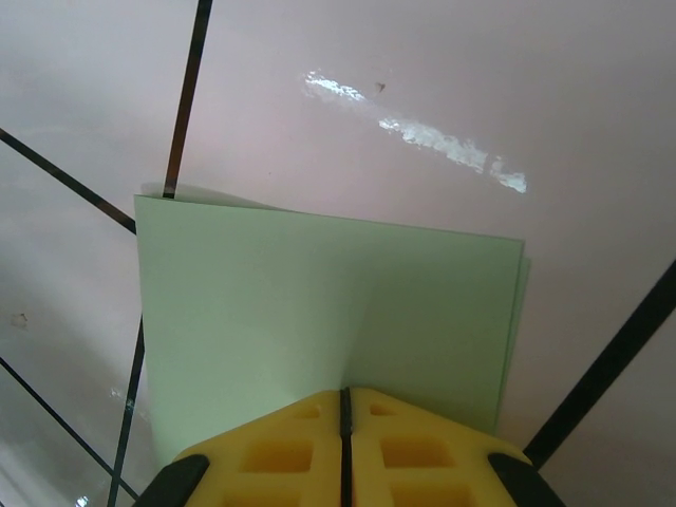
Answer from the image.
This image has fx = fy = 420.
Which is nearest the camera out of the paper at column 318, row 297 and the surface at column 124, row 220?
paper at column 318, row 297

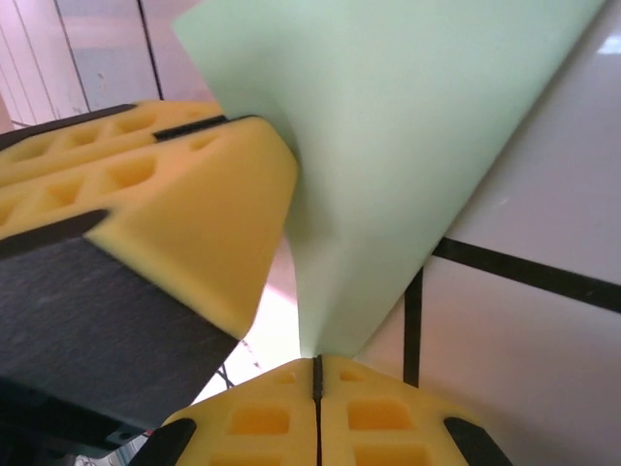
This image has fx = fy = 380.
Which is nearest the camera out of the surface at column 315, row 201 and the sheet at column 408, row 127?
sheet at column 408, row 127

